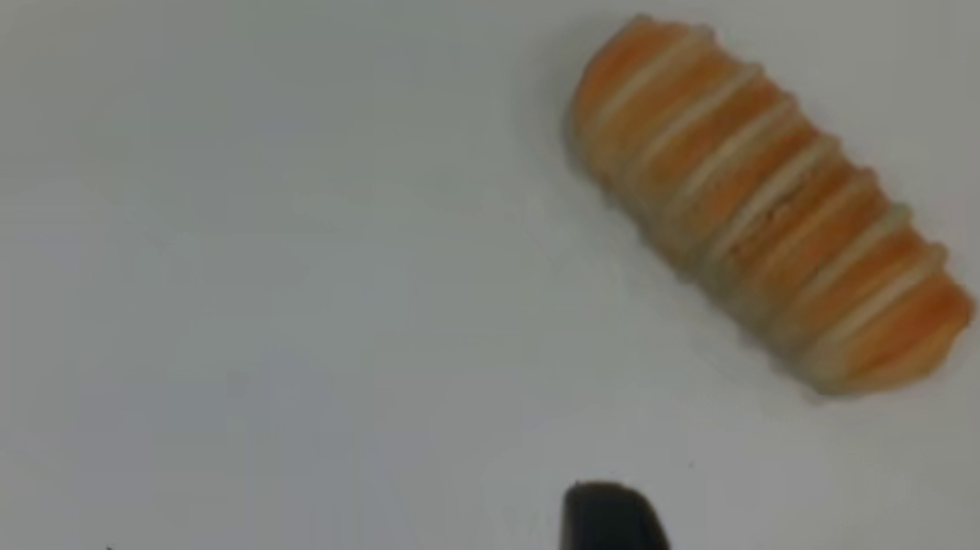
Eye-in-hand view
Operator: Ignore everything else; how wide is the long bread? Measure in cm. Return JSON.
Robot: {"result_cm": 6.5}
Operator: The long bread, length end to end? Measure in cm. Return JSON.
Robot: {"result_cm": 14.8}
